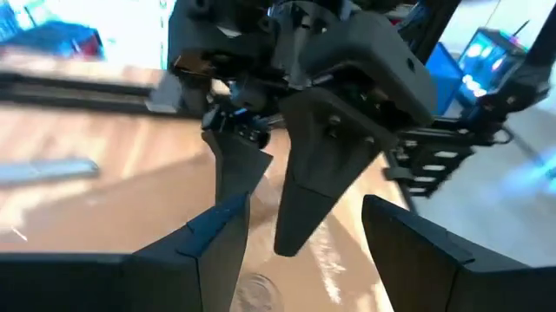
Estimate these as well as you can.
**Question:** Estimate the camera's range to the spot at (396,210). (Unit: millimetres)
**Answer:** 87 mm

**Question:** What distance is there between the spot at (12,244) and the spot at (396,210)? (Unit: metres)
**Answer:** 0.425 m

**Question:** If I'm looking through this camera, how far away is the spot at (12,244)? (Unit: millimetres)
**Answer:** 321 mm

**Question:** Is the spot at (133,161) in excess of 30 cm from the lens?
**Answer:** yes

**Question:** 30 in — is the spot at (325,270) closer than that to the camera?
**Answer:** yes

